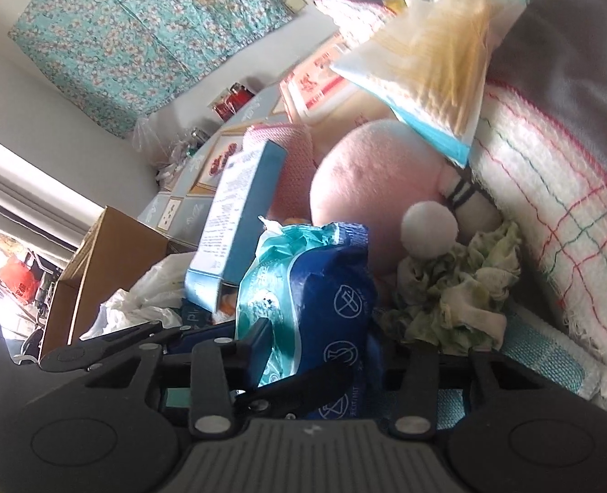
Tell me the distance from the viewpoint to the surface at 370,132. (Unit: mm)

200 millimetres

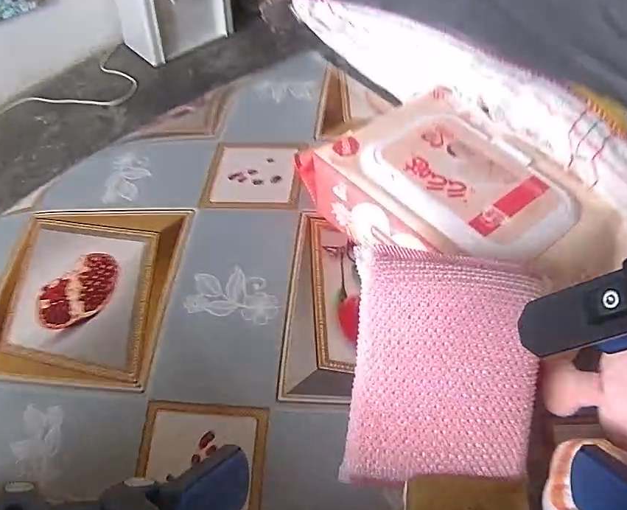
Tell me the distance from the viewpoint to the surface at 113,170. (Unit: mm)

415 millimetres

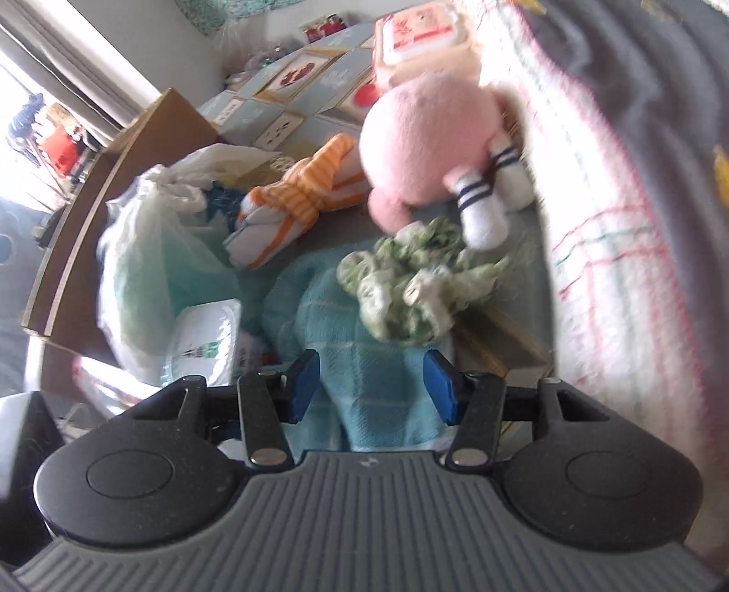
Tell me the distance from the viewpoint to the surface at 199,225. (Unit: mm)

242 millimetres

